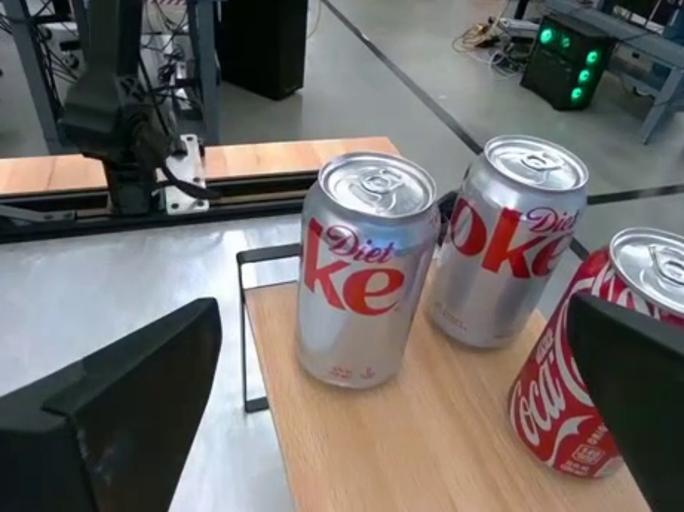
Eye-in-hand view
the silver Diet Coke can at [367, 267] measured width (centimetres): 5.8
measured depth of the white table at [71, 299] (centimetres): 49.3
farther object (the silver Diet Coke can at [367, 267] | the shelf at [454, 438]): shelf
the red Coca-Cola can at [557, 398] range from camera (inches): 8.8
